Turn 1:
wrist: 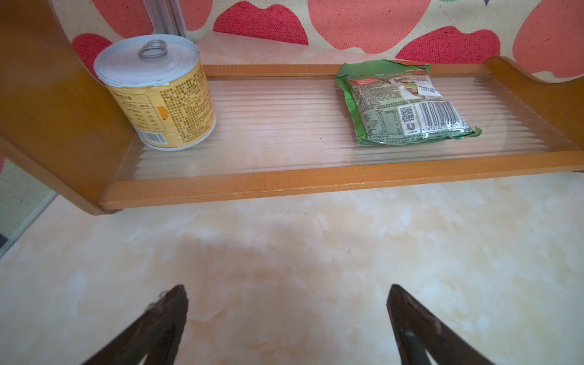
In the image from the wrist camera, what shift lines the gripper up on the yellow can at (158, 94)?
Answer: Left: 9.8 cm, then up: 7.1 cm
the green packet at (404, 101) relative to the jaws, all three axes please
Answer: Right: 11.8 cm, then up: 6.1 cm, then forward: 15.4 cm
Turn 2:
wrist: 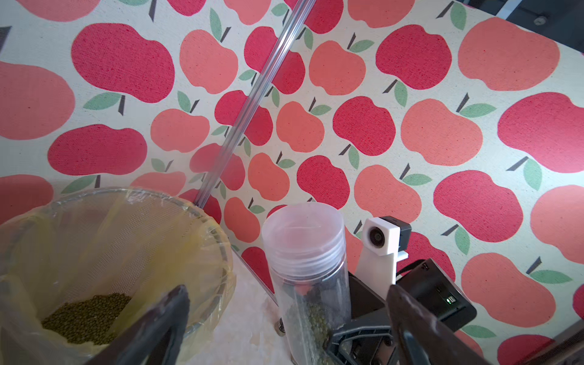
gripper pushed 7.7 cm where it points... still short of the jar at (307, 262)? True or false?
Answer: False
